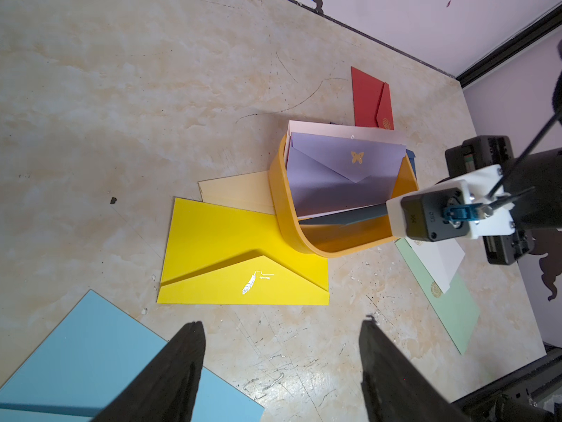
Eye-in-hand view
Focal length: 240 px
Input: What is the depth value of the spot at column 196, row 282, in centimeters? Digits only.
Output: 26.5
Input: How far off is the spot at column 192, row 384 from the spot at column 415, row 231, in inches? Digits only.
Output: 6.5
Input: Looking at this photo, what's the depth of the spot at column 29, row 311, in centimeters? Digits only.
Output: 20.7
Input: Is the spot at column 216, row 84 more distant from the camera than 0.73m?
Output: No
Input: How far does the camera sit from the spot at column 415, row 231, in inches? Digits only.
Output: 6.9
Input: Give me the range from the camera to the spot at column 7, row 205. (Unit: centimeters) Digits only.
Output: 21.4
